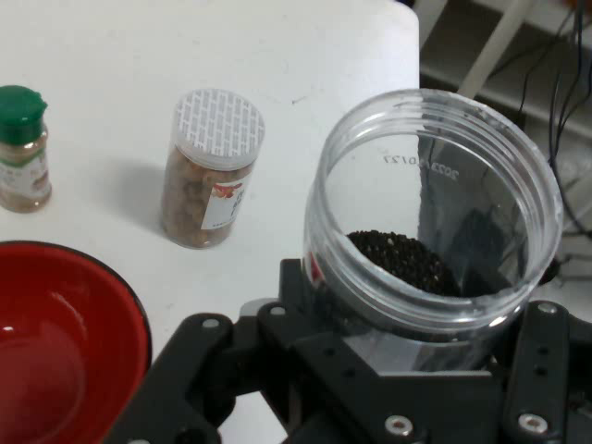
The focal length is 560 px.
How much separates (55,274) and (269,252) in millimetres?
177

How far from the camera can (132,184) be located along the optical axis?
48.3cm

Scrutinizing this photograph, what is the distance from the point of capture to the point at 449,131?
179 mm

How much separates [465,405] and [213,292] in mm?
353

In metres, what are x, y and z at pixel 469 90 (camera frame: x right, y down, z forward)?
(0.385, -0.293, 1.256)

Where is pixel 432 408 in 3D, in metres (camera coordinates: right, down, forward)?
(0.026, 0.036, 0.107)

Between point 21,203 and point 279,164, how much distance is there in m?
0.229

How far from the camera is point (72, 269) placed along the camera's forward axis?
1.202ft

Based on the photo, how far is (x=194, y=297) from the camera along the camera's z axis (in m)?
0.439

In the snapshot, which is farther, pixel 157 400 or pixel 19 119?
pixel 19 119

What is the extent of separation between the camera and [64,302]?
37.8 centimetres

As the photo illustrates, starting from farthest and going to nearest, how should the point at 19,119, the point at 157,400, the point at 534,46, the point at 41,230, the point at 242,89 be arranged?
1. the point at 534,46
2. the point at 242,89
3. the point at 41,230
4. the point at 19,119
5. the point at 157,400

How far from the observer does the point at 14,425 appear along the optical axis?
350 millimetres

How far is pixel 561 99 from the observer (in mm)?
1338

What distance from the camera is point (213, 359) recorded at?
129 mm

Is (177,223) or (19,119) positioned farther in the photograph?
(177,223)

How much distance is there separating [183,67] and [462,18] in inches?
41.44

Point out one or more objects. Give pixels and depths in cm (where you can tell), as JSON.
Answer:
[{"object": "small green-capped spice bottle", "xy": [19, 149], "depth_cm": 38.4}, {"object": "open jar", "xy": [435, 222]}, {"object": "black grains", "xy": [402, 258]}]
